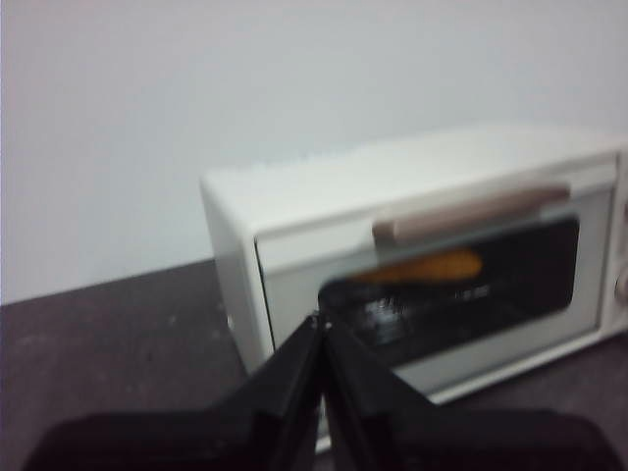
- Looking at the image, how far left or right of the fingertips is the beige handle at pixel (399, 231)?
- Right by 4.5 centimetres.
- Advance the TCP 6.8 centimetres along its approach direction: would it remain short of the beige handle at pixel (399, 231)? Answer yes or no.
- Yes.
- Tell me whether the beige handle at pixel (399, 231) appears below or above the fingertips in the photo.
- Above.
